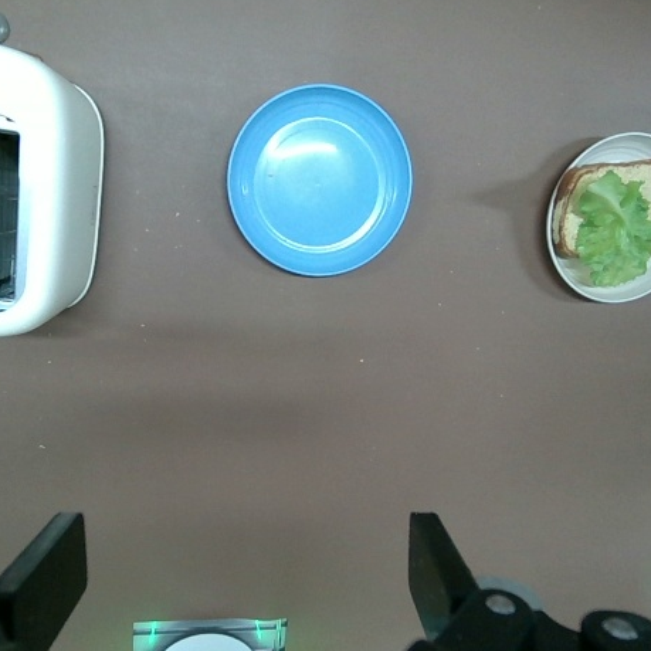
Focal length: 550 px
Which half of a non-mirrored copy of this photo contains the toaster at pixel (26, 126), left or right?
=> left
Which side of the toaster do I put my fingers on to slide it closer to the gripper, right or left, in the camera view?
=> left
